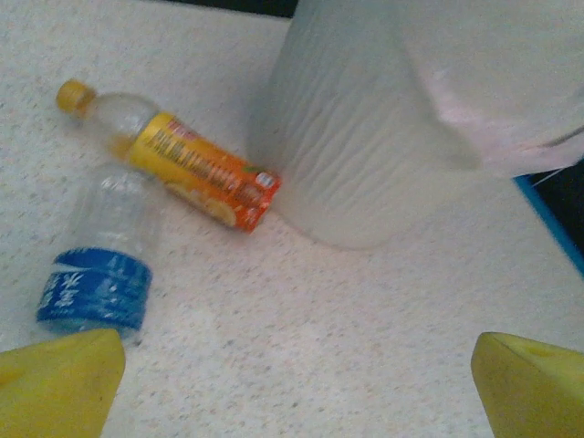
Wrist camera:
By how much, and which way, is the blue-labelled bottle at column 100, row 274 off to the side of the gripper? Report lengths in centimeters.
left: 12.3

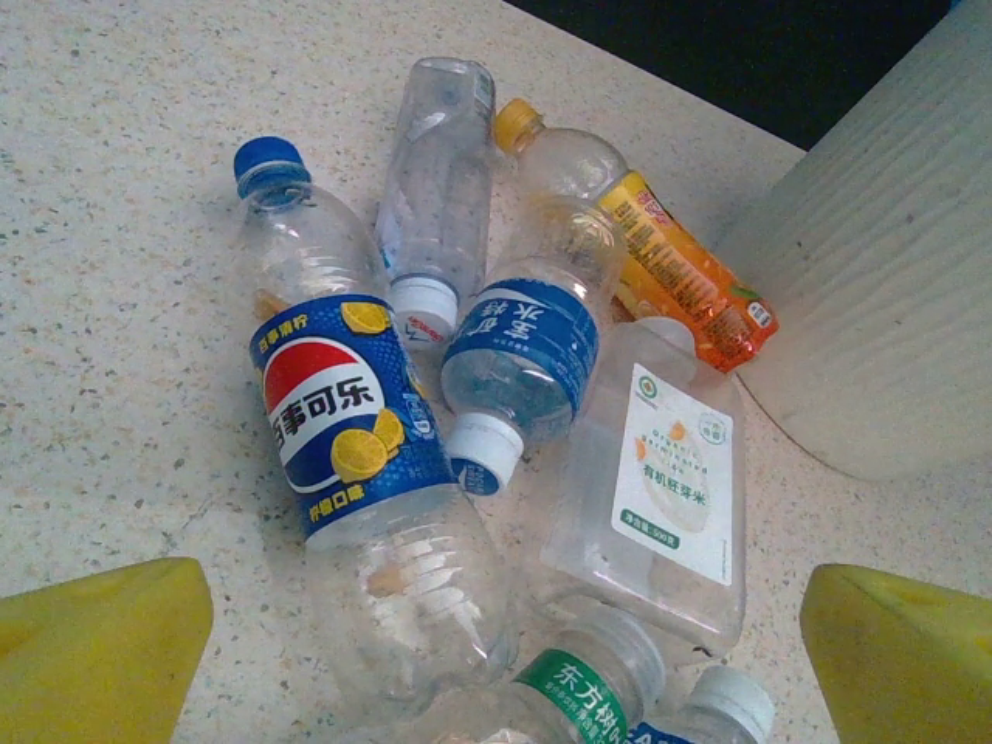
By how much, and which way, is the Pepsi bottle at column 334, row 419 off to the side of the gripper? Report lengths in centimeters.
left: 5.6

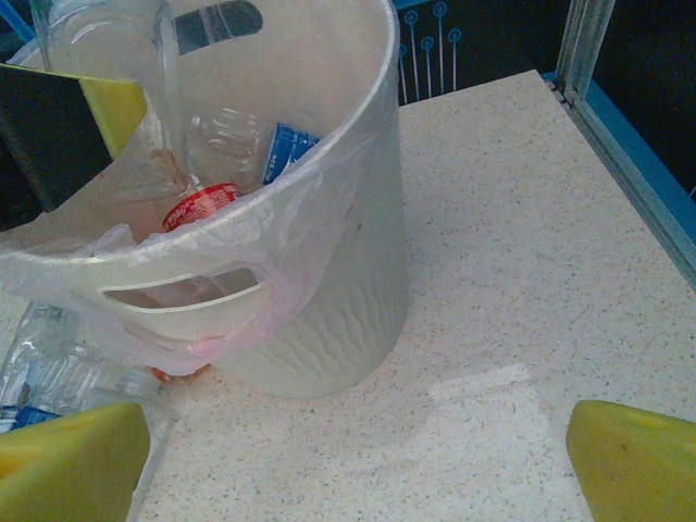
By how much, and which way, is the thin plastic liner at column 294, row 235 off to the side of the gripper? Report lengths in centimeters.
left: 2.7

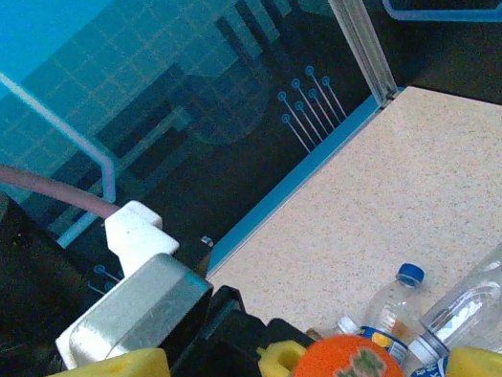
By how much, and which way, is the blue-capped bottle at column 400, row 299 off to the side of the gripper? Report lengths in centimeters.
right: 11.3

